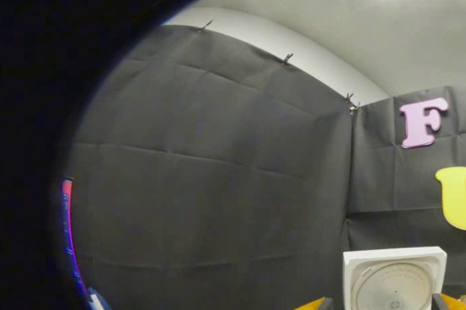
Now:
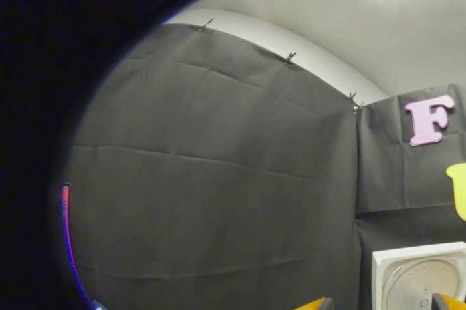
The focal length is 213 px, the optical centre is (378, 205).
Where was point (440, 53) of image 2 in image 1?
[443, 55]
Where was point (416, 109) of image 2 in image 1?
[410, 111]
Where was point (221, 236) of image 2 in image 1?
[212, 231]
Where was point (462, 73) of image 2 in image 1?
[460, 75]
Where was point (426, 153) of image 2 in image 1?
[418, 155]
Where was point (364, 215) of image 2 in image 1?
[354, 215]
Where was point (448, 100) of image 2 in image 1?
[442, 103]
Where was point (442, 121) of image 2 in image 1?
[435, 124]
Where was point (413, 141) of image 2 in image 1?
[405, 144]
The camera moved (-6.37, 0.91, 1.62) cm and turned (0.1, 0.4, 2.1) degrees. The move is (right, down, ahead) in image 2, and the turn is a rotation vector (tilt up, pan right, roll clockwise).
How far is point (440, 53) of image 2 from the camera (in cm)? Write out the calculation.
In image 1: (443, 55)
Lens distortion: too large to triangulate
Depth by eye ≈ 191.7 cm
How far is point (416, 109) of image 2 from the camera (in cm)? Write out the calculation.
In image 1: (410, 111)
Lens distortion: too large to triangulate
Depth by eye ≈ 117.7 cm
